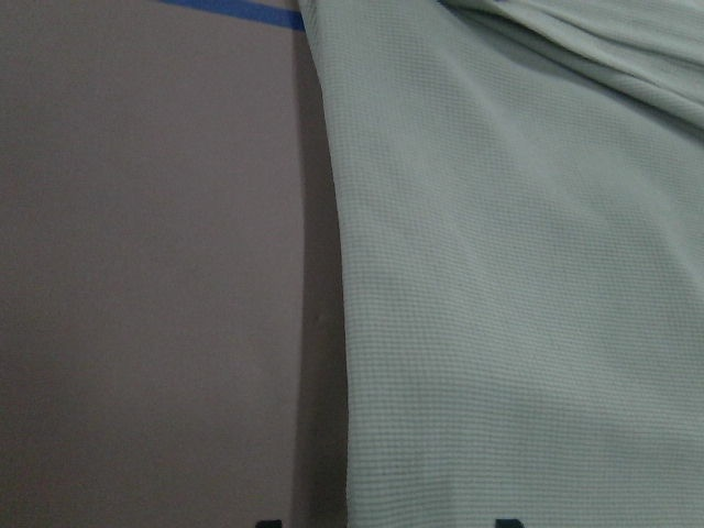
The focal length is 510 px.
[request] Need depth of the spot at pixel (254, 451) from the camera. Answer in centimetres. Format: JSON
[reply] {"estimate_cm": 17.0}
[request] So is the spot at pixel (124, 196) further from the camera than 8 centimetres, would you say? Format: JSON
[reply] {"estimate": true}
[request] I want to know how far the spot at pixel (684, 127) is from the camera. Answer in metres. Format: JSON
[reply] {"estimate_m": 0.266}
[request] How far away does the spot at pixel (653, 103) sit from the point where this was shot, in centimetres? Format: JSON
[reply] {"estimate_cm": 26.5}
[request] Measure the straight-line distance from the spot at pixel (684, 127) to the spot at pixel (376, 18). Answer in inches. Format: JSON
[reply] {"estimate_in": 6.7}
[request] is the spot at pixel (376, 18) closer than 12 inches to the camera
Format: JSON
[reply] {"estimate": true}
